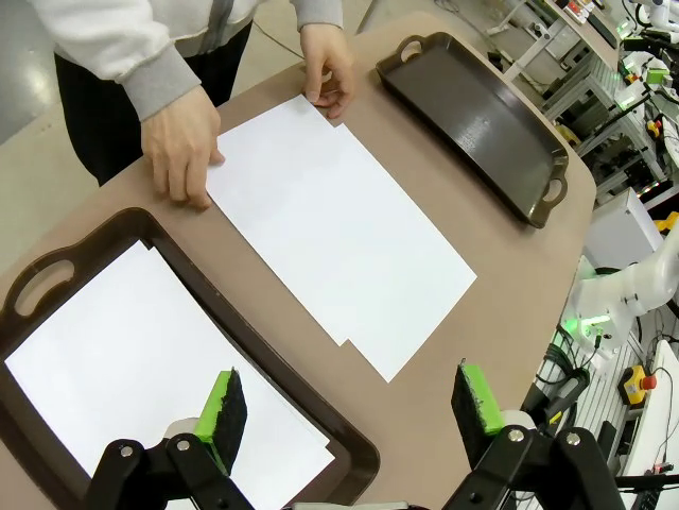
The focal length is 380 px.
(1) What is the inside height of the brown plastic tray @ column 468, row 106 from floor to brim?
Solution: 26 mm.
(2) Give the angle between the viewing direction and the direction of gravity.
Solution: 29 degrees.
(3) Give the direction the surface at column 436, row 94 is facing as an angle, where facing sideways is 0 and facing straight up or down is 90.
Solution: 90 degrees.
